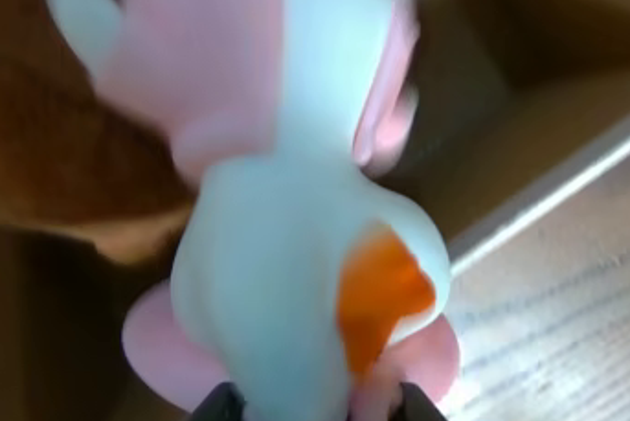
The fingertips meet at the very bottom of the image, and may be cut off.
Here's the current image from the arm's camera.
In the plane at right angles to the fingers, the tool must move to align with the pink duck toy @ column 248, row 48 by 0.8 centimeters left and 5.3 centimeters up.
